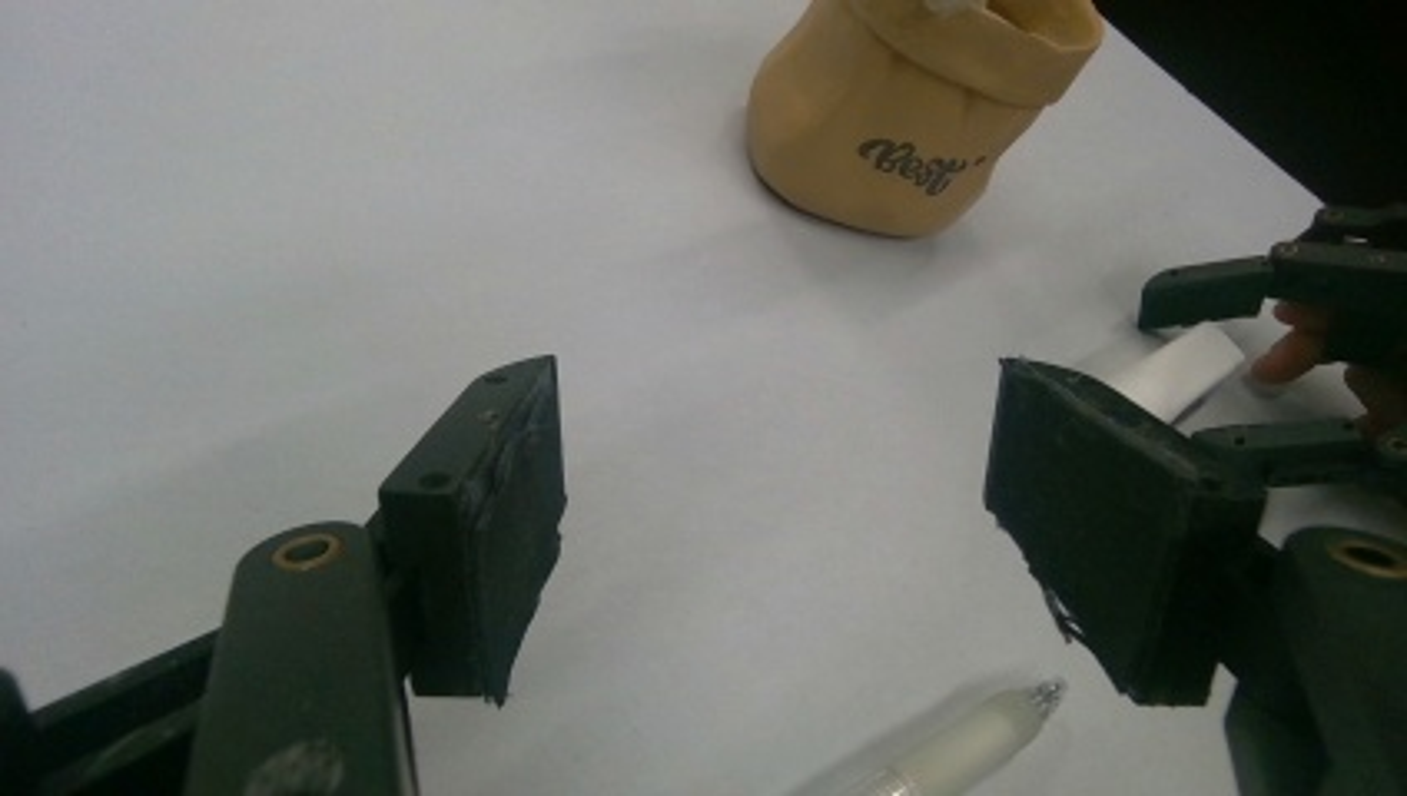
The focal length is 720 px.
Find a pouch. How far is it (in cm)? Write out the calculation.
Position in the image: (907, 107)
Opposite edges: (748, 119), (1033, 119)
Size in the image = 1033 - 748 = 285 px
Physical size ≈ 8.5 cm
Distance from the camera = focal length * physical size / size in the image = 720 * 8.5 / 285 = 21.5 cm
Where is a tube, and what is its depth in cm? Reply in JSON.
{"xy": [1179, 369], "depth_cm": 23.1}
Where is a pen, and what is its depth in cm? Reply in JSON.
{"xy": [947, 747], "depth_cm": 14.8}
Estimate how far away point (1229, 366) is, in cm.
24.5
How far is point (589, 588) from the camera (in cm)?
14.7
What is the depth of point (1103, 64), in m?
0.42
